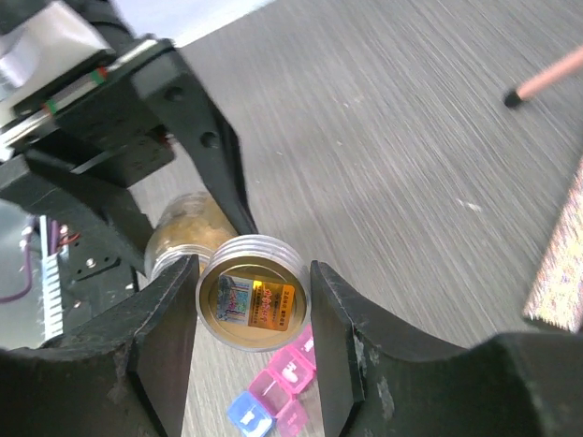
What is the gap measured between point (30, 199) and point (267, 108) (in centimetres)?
40.1

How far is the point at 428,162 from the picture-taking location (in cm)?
45.4

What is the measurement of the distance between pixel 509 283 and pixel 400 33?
340mm

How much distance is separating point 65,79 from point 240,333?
12.6 cm

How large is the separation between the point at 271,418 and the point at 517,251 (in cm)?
27.7

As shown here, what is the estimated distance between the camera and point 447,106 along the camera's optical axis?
477 millimetres

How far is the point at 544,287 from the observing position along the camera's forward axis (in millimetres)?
351

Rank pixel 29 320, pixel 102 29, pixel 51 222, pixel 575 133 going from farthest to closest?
1. pixel 51 222
2. pixel 29 320
3. pixel 575 133
4. pixel 102 29

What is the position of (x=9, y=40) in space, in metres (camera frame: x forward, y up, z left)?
(0.115, 0.054, 0.085)

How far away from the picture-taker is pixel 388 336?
79 millimetres

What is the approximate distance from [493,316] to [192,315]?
0.334 m

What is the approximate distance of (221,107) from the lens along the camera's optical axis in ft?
1.836

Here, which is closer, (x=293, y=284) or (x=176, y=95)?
(x=293, y=284)

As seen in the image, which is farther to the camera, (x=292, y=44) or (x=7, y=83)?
(x=292, y=44)

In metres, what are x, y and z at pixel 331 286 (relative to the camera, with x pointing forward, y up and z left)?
(0.113, -0.019, -0.011)

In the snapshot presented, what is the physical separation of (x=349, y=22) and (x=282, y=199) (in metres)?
0.278

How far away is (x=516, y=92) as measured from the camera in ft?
1.432

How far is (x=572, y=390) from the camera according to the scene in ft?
0.108

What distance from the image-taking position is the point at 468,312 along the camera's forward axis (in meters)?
0.384

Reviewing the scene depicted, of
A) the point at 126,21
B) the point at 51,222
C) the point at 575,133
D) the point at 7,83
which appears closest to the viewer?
the point at 7,83

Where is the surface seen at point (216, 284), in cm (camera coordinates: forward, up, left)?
(13.3, -2.2, 2.5)

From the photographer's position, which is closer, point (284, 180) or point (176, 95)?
point (176, 95)

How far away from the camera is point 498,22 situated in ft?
1.661
